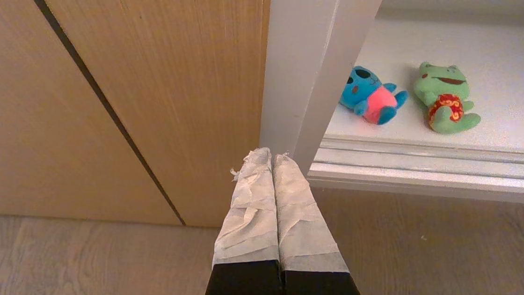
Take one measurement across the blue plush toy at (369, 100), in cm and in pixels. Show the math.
Physical size ~ 8.9 cm
Endpoints: (362, 115), (380, 82)
Size in the image = sqrt((380 - 362)**2 + (115 - 82)**2) = 38 px
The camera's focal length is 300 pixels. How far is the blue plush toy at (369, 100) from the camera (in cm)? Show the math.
Depth = focal length * physical size / size in the image = 300 * 8.9 / 38 = 70.3 cm
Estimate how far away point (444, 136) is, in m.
0.715
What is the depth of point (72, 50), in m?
0.234
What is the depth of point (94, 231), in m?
0.707
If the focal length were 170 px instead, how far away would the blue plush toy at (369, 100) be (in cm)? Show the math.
Depth = focal length * physical size / size in the image = 170 * 8.9 / 38 = 39.8 cm
